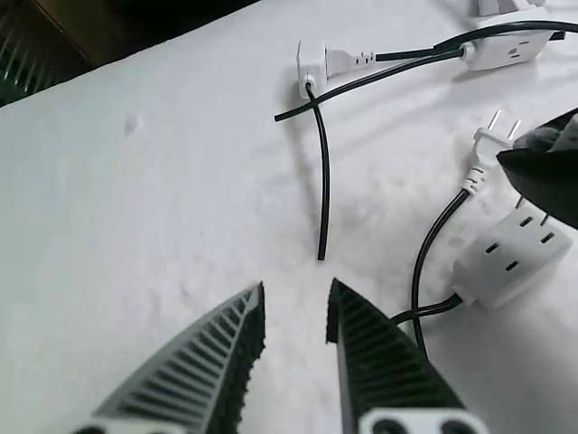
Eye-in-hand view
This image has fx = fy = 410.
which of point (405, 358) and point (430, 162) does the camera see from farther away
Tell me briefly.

I think point (430, 162).

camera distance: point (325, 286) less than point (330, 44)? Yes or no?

yes

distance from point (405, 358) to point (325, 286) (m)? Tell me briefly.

Around 0.113 meters, point to point.

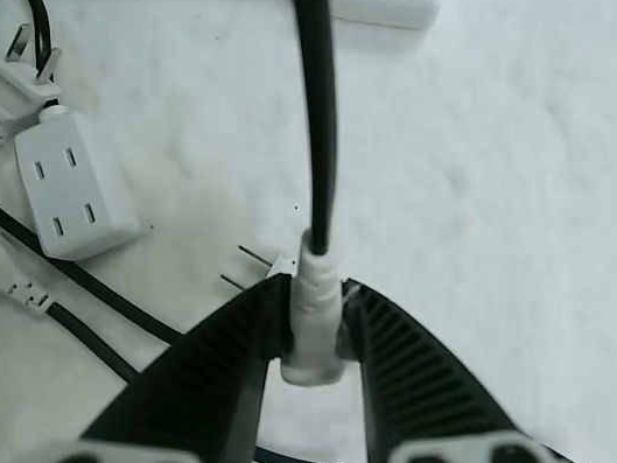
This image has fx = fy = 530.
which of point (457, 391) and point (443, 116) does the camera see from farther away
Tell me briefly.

I think point (443, 116).

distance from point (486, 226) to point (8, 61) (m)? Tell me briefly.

Around 0.191 meters, point to point.

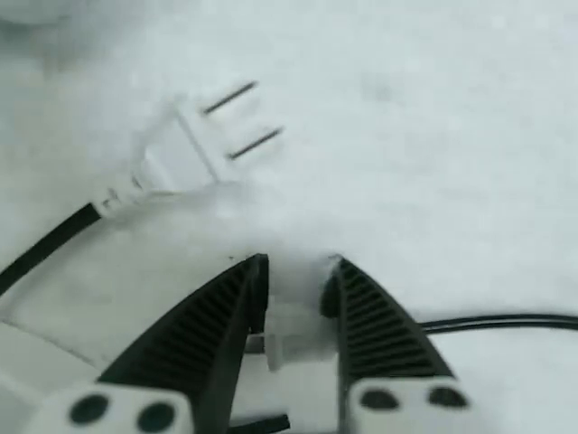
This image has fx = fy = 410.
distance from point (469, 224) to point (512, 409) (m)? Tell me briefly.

Around 0.066 meters, point to point.

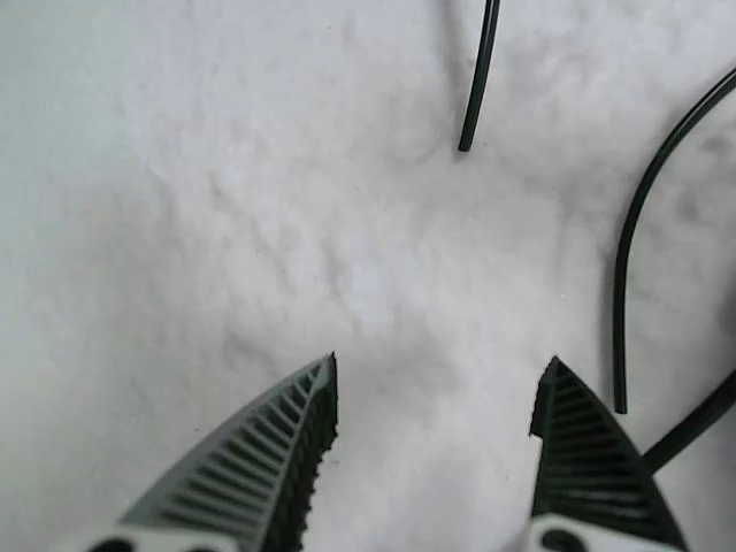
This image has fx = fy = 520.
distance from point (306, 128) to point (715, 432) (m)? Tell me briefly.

Around 0.142 meters, point to point.

